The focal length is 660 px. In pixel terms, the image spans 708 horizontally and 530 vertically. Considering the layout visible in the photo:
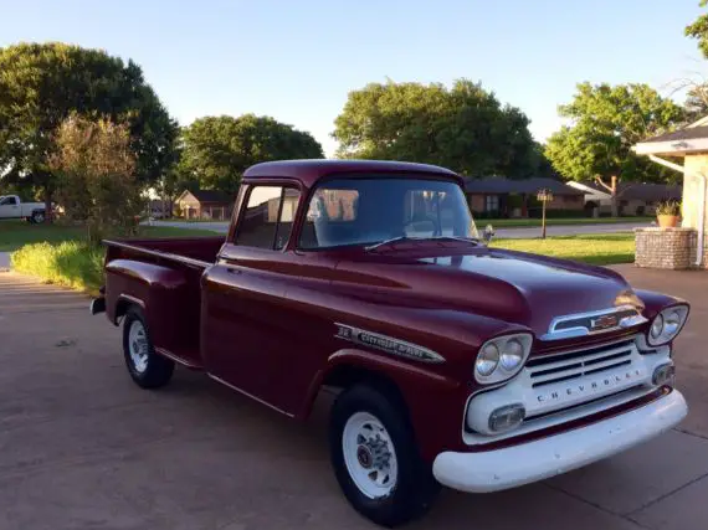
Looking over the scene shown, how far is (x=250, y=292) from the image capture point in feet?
14.1

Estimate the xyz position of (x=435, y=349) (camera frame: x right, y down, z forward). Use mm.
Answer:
(380, 394, 3050)

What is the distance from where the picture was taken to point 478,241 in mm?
4682

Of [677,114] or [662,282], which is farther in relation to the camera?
[677,114]

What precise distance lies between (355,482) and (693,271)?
41.3 ft

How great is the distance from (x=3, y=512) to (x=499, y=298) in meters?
2.97

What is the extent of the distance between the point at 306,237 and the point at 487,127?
1970 inches

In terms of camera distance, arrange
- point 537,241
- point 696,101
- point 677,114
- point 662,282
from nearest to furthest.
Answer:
point 662,282 → point 537,241 → point 696,101 → point 677,114

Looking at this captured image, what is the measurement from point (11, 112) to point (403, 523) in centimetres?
4051

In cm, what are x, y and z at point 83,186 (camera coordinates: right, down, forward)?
(-573, -166, 1397)

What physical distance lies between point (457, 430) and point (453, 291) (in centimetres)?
77

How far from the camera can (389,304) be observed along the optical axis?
3422 millimetres

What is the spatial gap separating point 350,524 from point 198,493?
990 mm

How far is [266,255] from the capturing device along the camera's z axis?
4388 millimetres

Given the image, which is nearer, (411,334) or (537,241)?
(411,334)

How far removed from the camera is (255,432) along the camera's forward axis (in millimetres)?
4914

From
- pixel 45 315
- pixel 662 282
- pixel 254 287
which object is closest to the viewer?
pixel 254 287

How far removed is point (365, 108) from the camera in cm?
5409

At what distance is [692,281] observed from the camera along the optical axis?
40.6ft

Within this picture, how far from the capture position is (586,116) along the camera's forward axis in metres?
48.2

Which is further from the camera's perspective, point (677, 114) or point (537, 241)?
point (677, 114)

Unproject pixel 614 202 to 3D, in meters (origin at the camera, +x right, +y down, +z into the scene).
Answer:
(24.89, -5.93, 62.68)

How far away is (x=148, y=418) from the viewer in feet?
17.2
